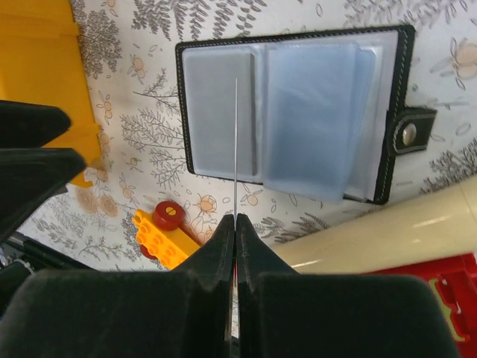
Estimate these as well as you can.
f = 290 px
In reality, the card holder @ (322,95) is 10 centimeters wide.
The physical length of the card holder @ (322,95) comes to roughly 17 centimeters.
